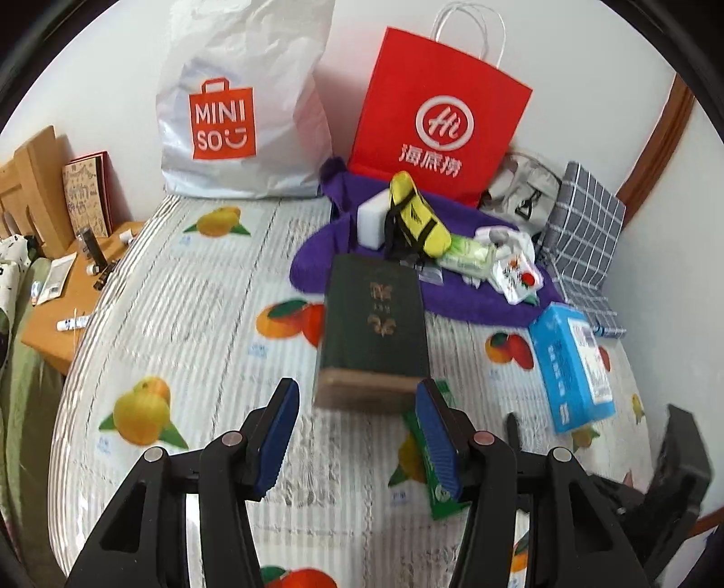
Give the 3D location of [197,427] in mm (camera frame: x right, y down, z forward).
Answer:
(-125, 89, 179)

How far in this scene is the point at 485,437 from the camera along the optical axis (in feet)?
0.243

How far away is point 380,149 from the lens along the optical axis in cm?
35.0

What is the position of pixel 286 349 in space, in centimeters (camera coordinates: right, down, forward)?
(-6.2, 3.1, 23.9)

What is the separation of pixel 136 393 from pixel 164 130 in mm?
318

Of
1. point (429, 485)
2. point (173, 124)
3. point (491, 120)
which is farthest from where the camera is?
point (491, 120)

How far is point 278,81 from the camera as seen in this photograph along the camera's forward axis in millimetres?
199

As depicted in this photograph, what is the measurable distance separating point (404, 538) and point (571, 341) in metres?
0.278

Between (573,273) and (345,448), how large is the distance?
538mm

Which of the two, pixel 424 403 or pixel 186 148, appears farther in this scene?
pixel 186 148

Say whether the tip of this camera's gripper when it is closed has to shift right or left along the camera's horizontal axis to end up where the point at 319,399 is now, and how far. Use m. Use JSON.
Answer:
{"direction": "left", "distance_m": 0.027}

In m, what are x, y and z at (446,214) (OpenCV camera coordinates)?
(0.144, -0.161, 0.412)

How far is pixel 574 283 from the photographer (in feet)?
1.443

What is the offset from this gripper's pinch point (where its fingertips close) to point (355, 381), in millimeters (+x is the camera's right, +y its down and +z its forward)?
(-1, 7, 43)

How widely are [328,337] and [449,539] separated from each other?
0.201 metres

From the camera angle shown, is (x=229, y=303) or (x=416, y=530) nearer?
(x=416, y=530)

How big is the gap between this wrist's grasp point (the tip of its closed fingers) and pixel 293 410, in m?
0.037

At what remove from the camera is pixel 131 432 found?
155 mm

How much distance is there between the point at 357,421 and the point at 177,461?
167 millimetres

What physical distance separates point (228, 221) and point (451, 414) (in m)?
0.331

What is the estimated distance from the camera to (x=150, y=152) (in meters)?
0.381

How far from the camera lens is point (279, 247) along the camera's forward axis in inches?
12.07

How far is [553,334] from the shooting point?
280mm

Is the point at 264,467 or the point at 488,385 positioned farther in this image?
the point at 488,385

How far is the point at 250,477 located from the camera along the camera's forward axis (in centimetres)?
6.3

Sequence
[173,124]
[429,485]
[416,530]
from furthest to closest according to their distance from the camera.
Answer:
[173,124]
[429,485]
[416,530]

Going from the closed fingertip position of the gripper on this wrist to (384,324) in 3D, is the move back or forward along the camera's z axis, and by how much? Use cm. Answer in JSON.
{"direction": "forward", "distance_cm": 7.0}
